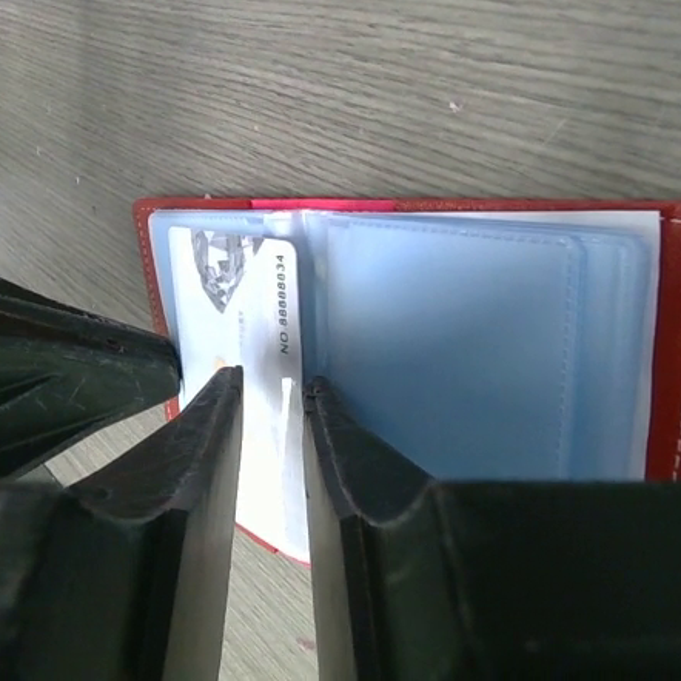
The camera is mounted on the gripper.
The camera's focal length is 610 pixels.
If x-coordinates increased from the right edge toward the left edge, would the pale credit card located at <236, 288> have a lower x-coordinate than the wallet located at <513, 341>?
No.
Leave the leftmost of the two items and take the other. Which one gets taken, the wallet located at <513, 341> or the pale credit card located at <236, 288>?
The wallet.
